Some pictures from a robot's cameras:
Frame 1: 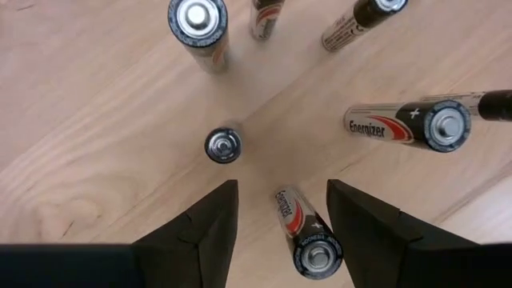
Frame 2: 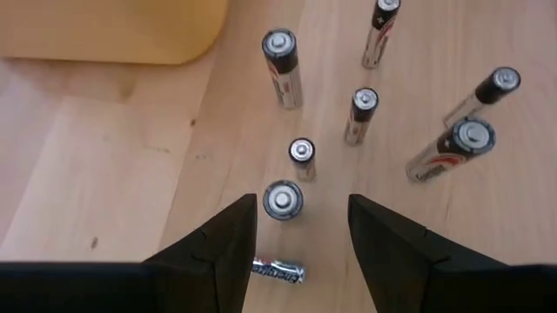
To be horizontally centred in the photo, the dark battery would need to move left.
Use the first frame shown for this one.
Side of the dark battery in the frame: right.
